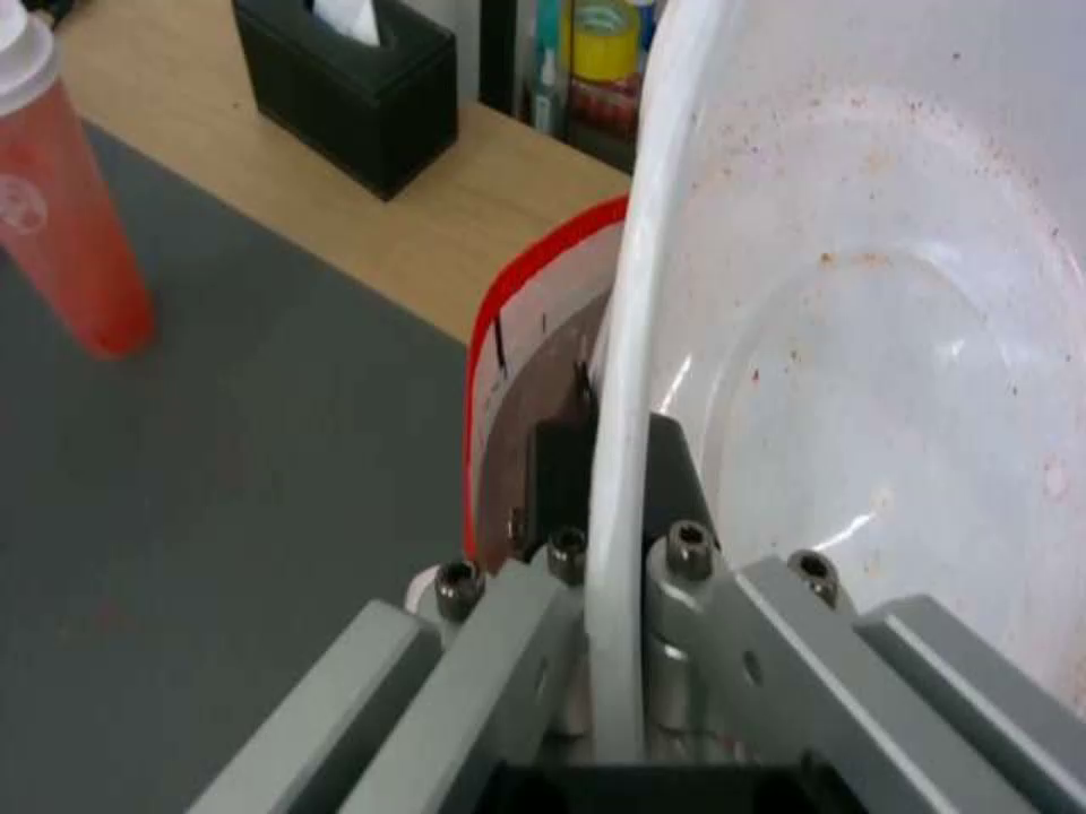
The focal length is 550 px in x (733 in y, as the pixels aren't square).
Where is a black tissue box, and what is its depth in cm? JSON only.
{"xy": [375, 109], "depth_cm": 52.3}
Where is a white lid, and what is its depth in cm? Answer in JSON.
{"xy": [32, 66], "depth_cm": 32.8}
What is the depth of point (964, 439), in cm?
16.6
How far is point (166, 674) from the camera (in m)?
0.353
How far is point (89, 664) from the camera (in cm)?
35.0
